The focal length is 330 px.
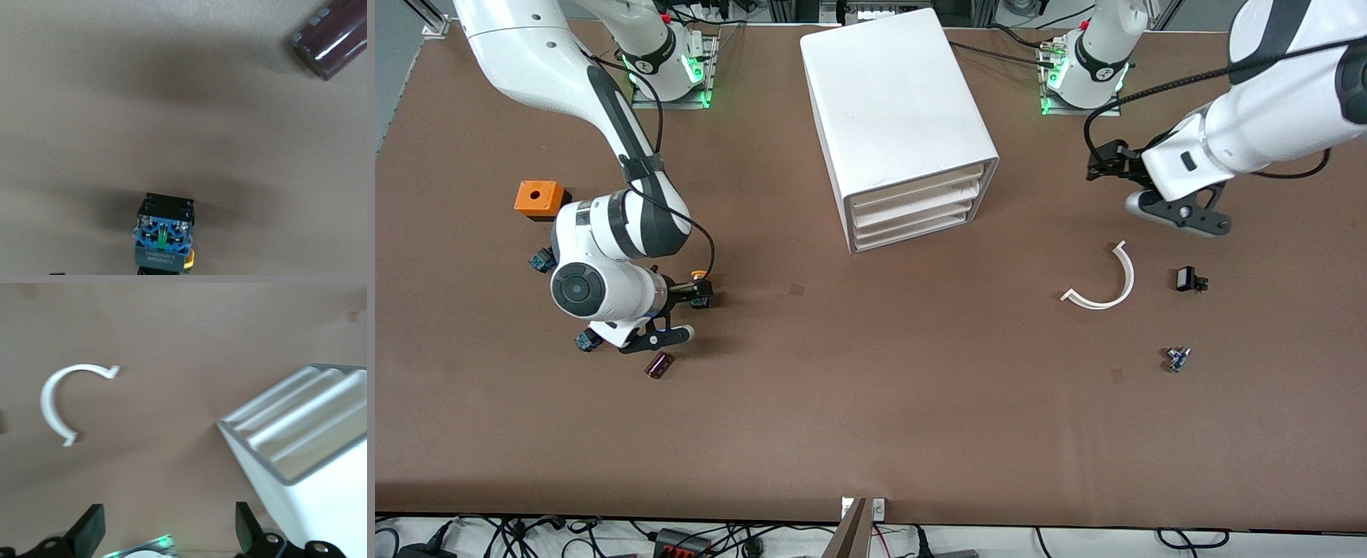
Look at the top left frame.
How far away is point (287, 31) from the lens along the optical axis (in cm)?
18.6

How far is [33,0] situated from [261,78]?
0.13m

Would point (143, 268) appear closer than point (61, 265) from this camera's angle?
Yes

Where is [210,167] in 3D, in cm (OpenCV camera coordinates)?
(1.8, 2.0, 21.5)

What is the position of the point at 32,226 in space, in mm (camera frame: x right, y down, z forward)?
(-109, 64, 238)

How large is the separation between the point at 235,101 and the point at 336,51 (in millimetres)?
60

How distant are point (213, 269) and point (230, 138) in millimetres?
103

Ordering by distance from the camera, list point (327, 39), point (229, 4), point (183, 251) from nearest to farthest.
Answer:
1. point (327, 39)
2. point (229, 4)
3. point (183, 251)

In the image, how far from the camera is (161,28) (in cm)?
19.0

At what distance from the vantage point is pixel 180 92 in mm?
201

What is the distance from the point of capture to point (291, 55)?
19.0 centimetres

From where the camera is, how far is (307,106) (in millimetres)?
198

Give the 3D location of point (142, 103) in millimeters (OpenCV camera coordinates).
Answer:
(-25, -20, 205)

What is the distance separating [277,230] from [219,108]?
0.315 ft

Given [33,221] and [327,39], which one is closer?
[327,39]

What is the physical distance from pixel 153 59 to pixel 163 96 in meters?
0.02

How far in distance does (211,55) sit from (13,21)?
11.4cm

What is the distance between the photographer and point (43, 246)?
24.4cm

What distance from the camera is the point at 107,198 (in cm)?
22.7

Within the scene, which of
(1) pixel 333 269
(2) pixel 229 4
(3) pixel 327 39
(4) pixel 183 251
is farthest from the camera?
(1) pixel 333 269

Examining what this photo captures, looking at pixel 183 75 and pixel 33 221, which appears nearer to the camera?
pixel 183 75

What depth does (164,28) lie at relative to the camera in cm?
19.0

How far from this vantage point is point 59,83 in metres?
0.20
